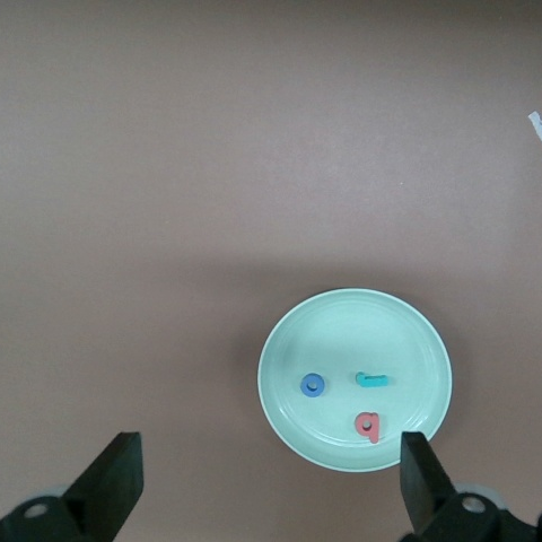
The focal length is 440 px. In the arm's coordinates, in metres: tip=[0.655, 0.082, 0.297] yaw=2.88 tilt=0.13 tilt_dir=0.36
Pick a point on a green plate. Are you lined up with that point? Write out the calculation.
Green plate: at (427, 340)
Where the gripper would land: (320, 292)
Gap right in the picture ≈ 0.109 m
Gap up in the picture ≈ -0.054 m
Picture right, in the arm's axes = (cos(yaw), sin(yaw)) = (cos(2.88), sin(2.88)) = (-0.966, 0.259)
Picture up, in the arm's axes = (-sin(yaw), cos(yaw)) = (-0.259, -0.966)
Move = gap right * picture right + gap up * picture up = 0.109 * (-0.966, 0.259) + (-0.054) * (-0.259, -0.966) = (-0.091, 0.080) m
New position = tip + move = (0.655, 0.082) + (-0.091, 0.080) = (0.564, 0.162) m
Distance to move = sqrt((-0.091)^2 + 0.080^2) = 0.121 m
Lined up (within 0.02 m)? 0.121 >= 0.02, so no
